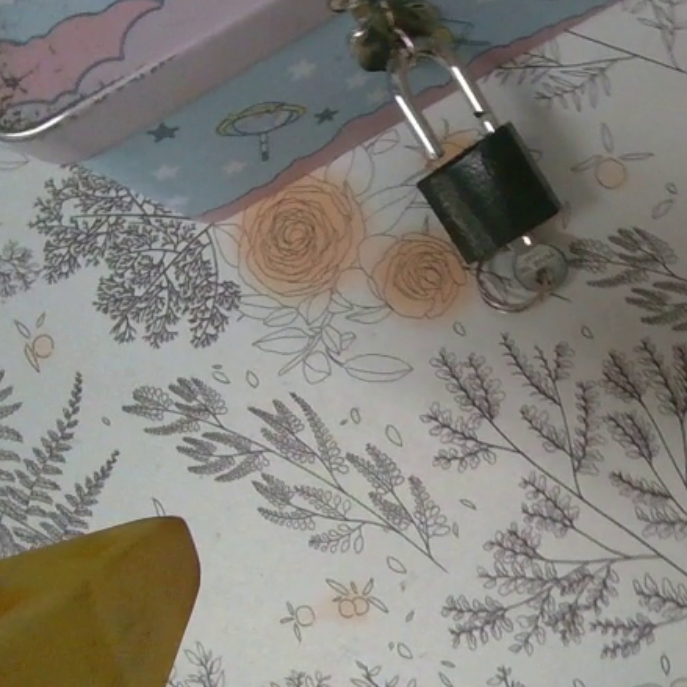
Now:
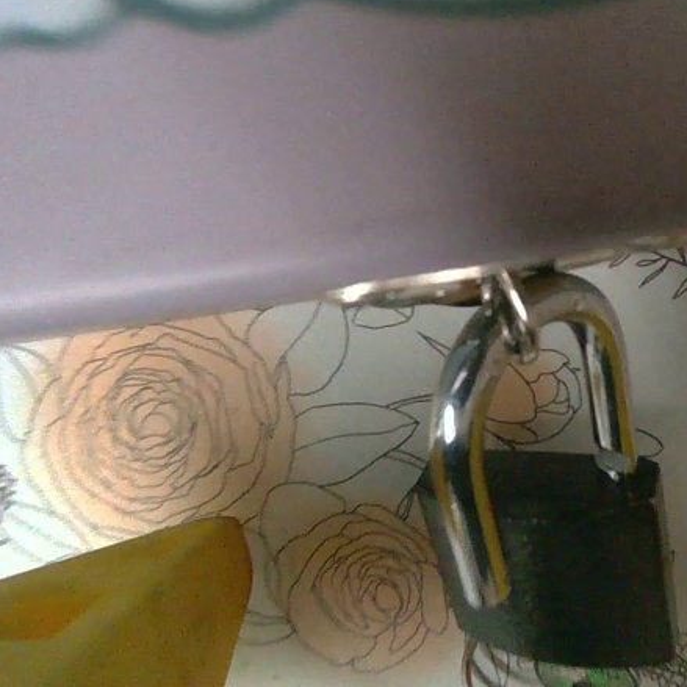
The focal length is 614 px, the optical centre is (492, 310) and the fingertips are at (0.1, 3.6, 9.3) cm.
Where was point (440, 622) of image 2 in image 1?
[462, 278]
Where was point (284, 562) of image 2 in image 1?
[376, 277]
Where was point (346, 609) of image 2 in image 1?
[413, 288]
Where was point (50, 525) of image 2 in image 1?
[261, 300]
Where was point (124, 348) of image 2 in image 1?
[271, 205]
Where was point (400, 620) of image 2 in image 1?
[442, 284]
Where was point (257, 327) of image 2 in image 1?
[328, 173]
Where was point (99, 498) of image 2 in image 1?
[279, 279]
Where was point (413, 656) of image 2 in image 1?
[455, 300]
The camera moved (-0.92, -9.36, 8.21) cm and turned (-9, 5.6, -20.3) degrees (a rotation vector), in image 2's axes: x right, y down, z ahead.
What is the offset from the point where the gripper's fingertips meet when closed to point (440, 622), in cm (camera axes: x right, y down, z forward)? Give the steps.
In image 1: (462, 278)
Lens distortion: small
Without the rotation = (462, 278) rotated by (9, -5.6, 20.3) degrees = (432, 161)
Disparity in y = 161 - 622 = -461 px
Pixels from centre = 161 - 310 = -149 px
Depth = (focal length · move down - pixels from centre · move ahead) / disparity = (614 · (-9.36) - (-149) · 8.21) / (-461) = (-5747.04 - (-1223.29)) / (-461) = -4523.75 / (-461) = 9.8 cm
Right of the camera = (x - centre x) · depth / focal length = (440 - 492) · 9.8 / 614 = -0.8 cm
Down from the camera = (y - centre y) · depth / focal length = (622 - 310) · 9.8 / 614 = 5.0 cm
From the fingertips = (right, down, depth) - fingertips = (-0.8, 5.0, 9.8) - (0.1, 3.6, 9.3) = (-0.9, 1.4, 0.5) cm
Between the fingers? maybe
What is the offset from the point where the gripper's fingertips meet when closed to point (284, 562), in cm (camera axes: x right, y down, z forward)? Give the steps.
In image 1: (376, 277)
Lens distortion: small
Without the rotation = (376, 277) rotated by (9, -5.6, 20.3) degrees = (347, 127)
Disparity in y = 127 - 562 = -435 px
Pixels from centre = 127 - 310 = -183 px
Depth = (focal length · move down - pixels from centre · move ahead) / disparity = (614 · (-9.36) - (-183) · 8.21) / (-435) = (-5747.04 - (-1502.43)) / (-435) = -4244.61 / (-435) = 9.8 cm
Right of the camera = (x - centre x) · depth / focal length = (284 - 492) · 9.8 / 614 = -3.3 cm
Down from the camera = (y - centre y) · depth / focal length = (562 - 310) · 9.8 / 614 = 4.0 cm
From the fingertips = (right, down, depth) - fingertips = (-3.3, 4.0, 9.8) - (0.1, 3.6, 9.3) = (-3.4, 0.4, 0.5) cm
Between the fingers? maybe
